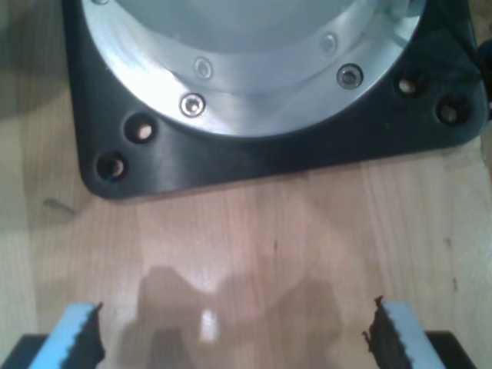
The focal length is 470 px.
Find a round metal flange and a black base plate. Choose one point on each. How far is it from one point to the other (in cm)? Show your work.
Round metal flange: pixel (265, 61), depth ~ 10.9 cm
Black base plate: pixel (388, 123), depth ~ 16.1 cm
Gap in the image plane ~ 4.5 cm
Depth gap = 16.1 - 10.9 = 5.2 cm
Straight-line distance = sqrt(gap in the image plane**2 + depth gap**2) = sqrt(4.5**2 + 5.2**2) = 6.9 cm
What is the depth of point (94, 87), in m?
0.18
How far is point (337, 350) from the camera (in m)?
0.16
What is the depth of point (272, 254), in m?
0.17
